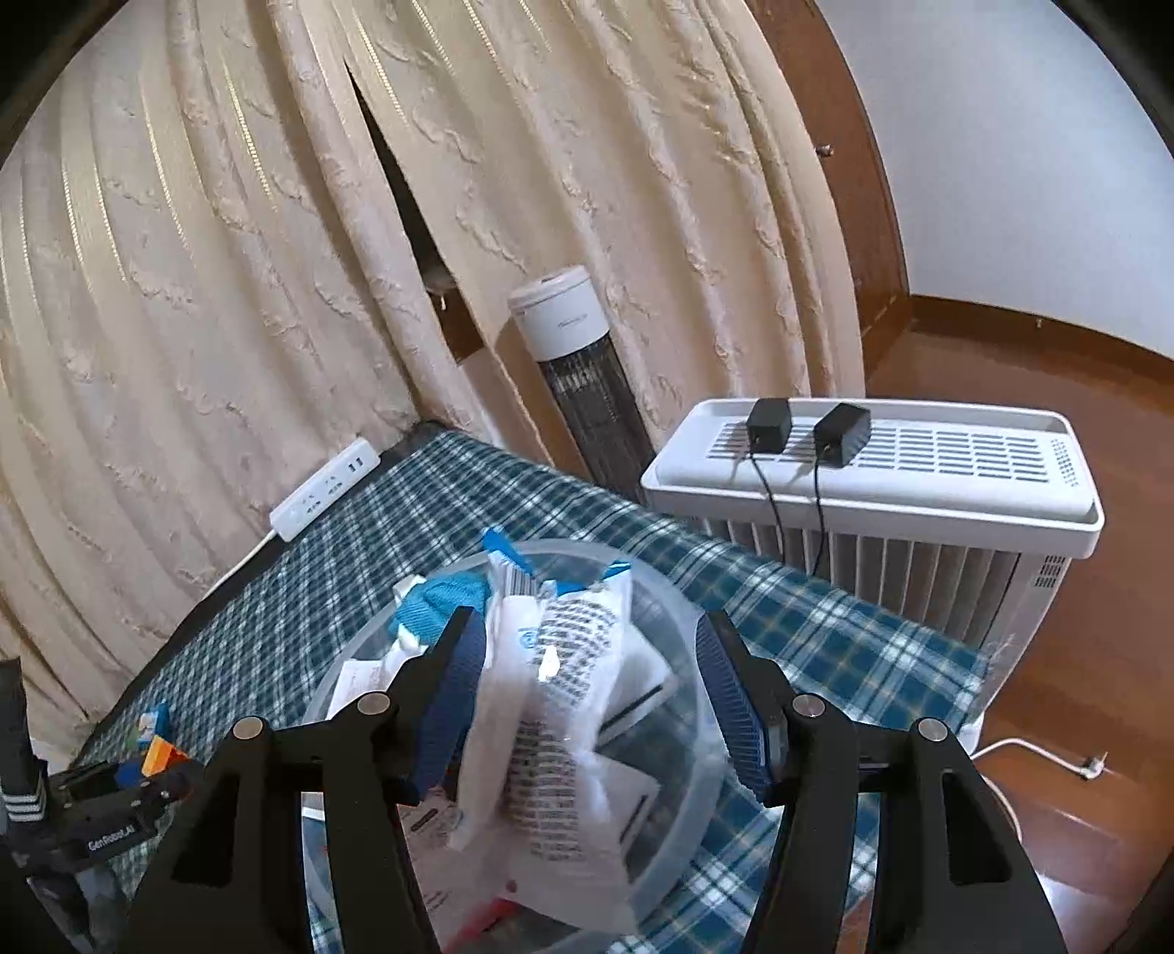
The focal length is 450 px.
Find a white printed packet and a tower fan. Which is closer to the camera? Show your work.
White printed packet: pixel (556, 697), depth ≈ 12.6 cm
Tower fan: pixel (579, 382), depth ≈ 63.2 cm
Comparison: 12.6 < 63.2
Closer: white printed packet
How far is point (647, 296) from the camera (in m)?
0.748
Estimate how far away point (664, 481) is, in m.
0.539
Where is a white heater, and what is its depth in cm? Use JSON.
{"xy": [879, 485], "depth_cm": 38.3}
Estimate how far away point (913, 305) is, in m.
1.716
